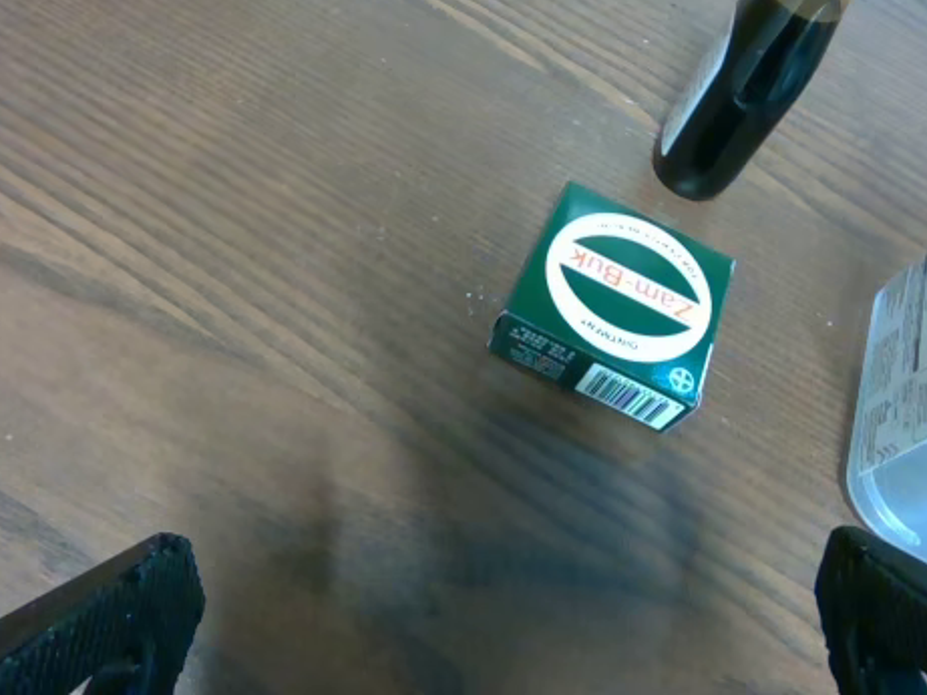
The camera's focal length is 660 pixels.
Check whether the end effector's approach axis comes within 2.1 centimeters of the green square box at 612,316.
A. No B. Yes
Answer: A
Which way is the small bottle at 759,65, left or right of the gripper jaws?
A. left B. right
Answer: B
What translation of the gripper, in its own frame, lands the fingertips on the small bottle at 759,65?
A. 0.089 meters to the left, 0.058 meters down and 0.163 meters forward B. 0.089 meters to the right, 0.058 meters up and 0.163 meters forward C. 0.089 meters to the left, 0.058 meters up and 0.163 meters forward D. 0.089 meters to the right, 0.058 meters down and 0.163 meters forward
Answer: B
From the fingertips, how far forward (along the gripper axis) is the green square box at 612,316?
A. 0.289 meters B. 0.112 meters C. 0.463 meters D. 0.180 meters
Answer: B
